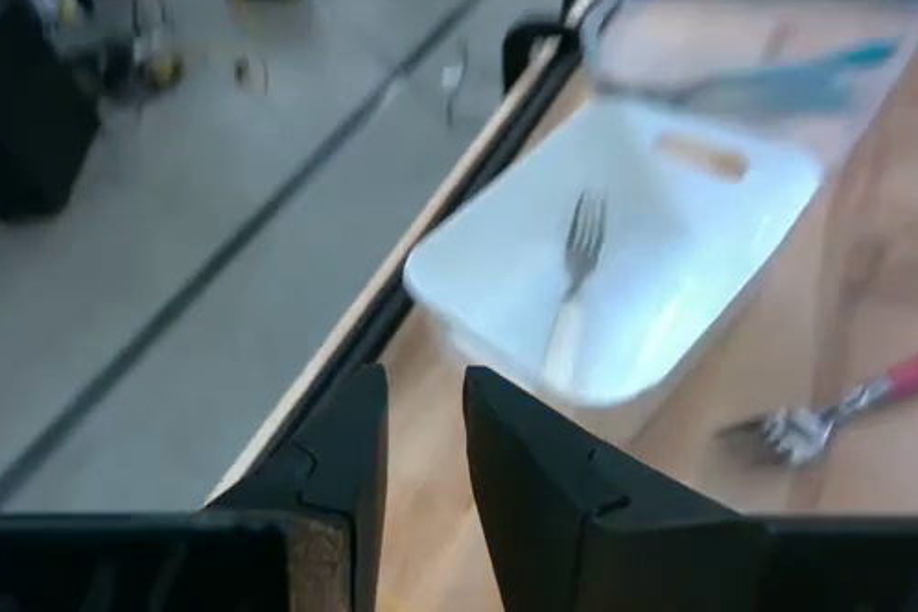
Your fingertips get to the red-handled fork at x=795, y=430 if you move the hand 8 in to the right, 5 in down and 6 in forward.
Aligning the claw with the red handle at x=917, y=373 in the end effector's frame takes 10 in to the right and 3 in down.
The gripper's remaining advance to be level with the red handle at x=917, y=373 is 7 in.
